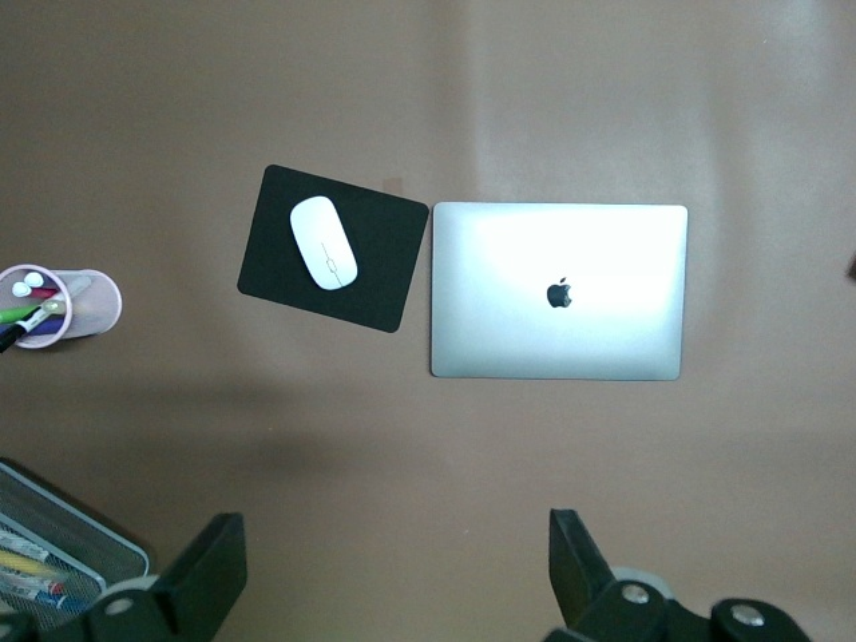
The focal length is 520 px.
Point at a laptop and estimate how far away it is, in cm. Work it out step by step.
Location: (549, 290)
Opposite edges: (432, 289), (682, 293)
Apparent size = √((682 − 432)² + (293 − 289)²) = 250 px
Actual size ≈ 30.1 cm
Distance = focal length × actual size ÷ apparent size = 520 × 30.1 ÷ 250 = 62.6 cm
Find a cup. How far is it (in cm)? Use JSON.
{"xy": [94, 310], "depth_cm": 60.4}
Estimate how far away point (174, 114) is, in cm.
62.8
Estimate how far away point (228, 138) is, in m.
0.628
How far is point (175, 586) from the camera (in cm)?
11.4
